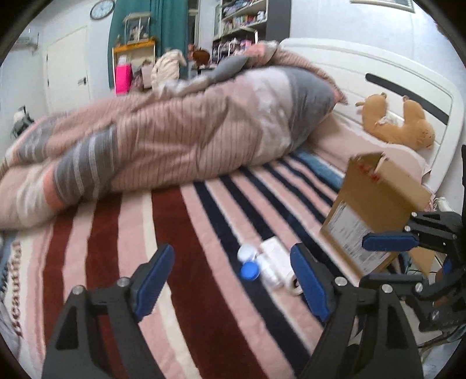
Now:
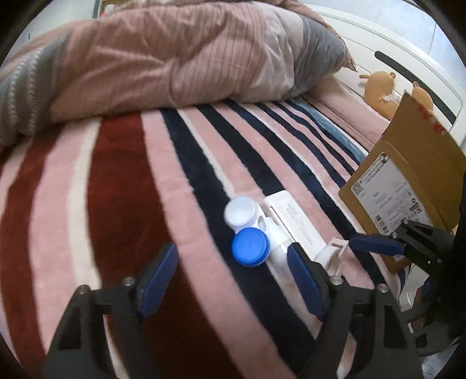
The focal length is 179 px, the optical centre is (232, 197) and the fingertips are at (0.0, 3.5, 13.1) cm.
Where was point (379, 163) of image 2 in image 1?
[341, 207]
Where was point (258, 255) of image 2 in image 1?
[253, 274]
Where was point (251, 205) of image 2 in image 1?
[250, 249]
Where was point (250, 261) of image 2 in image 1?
[249, 277]
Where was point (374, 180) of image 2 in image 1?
[339, 220]
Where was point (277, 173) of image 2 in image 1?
[272, 225]
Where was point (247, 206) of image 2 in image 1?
[248, 250]
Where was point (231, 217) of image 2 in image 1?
[240, 256]
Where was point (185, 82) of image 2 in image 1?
[207, 162]
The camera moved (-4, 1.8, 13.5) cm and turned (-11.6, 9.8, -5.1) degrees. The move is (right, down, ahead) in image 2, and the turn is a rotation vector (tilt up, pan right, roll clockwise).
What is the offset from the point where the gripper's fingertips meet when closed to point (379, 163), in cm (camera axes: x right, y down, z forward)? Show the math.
In image 1: (341, 207)
Lens distortion: too large to triangulate
Depth ≈ 15.9 cm
Right of the camera ≈ 17.9 cm
Down from the camera ≈ -4.1 cm
Offset = (right, down, depth) − fingertips = (17.9, -4.1, 15.9) − (0.0, 3.5, 13.1) = (17.9, -7.6, 2.8) cm
If I closed now, would that point be between the fingertips? no
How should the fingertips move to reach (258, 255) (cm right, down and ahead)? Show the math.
In image 1: (253, 274)
Lens distortion: small
With the camera's turn undone = (253, 274) rotated by (11.6, -9.8, 5.1) degrees = (217, 234)
Parallax in x = 217 − 258 = -41 px
Pixels from centre = 217 − 232 = -15 px
Depth = (focal length × move right − pixels from centre × move ahead) ÷ parallax = (179 × (-4) − (-15) × 13.5) ÷ (-41) = (-716 − (-202.5)) ÷ (-41) = -513.5 ÷ (-41) = 12.5 cm
Right of the camera ≈ 1.9 cm
Down from the camera ≈ 4.2 cm
Offset = (right, down, depth) − fingertips = (1.9, 4.2, 12.5) − (0.0, 3.5, 13.1) = (1.9, 0.7, -0.6) cm
If I closed now, would that point be between the fingertips? yes
